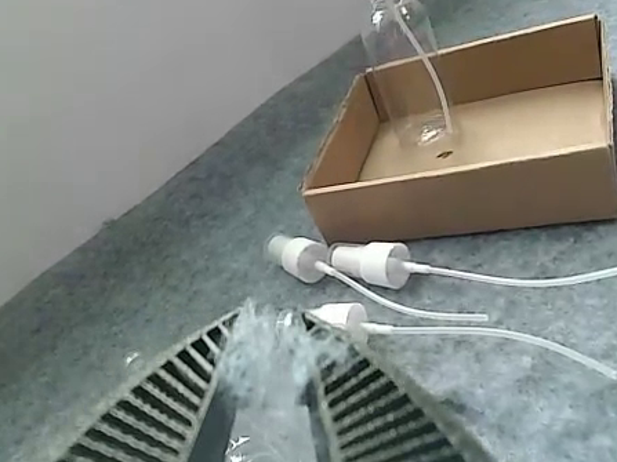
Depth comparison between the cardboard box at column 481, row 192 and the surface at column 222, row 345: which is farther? It would be the cardboard box at column 481, row 192.
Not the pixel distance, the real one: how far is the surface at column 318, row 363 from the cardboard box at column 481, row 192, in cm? Close to 22.1 cm.
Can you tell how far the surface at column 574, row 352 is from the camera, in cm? It's 25.6 cm away.
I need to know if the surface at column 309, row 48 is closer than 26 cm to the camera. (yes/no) No
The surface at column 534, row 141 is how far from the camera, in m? Depth: 0.379 m.
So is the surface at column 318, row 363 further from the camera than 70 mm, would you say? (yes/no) Yes
